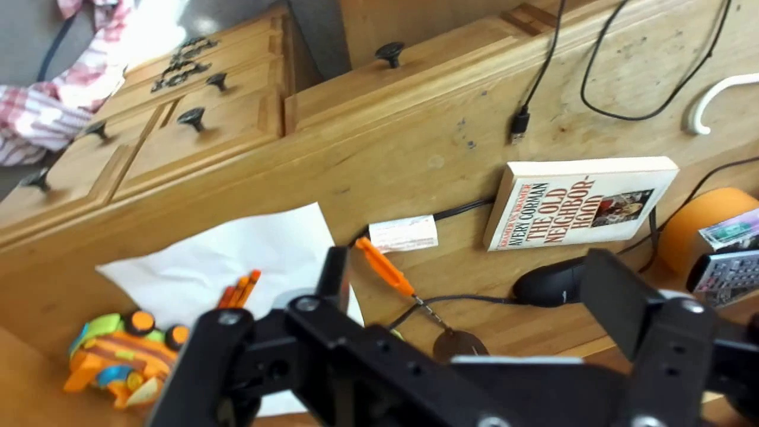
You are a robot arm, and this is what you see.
quick one: does the white book at pixel column 584, row 205 move right or left to get to the orange toy vehicle at pixel column 127, row 362?
left
Horizontally, relative to the white book at pixel column 584, row 205, is the honey-coloured wooden worktop at pixel column 426, row 165 left or right in the picture?
left
Which direction, right or left, gets the orange-handled spatula at pixel column 386, row 266 over to the black mouse at pixel column 548, row 285?
right
In the wrist camera image, which vertical direction is the orange toy vehicle at pixel column 127, row 362 from the black mouse at pixel column 548, row 285? Reply with down or up.
down
Image question: is the orange toy vehicle at pixel column 127, row 362 up or down from the orange-handled spatula at pixel column 386, row 266?
down
To reach the black mouse at pixel column 548, row 285, which vertical direction in the picture must the white book at pixel column 584, row 205 travel?
down
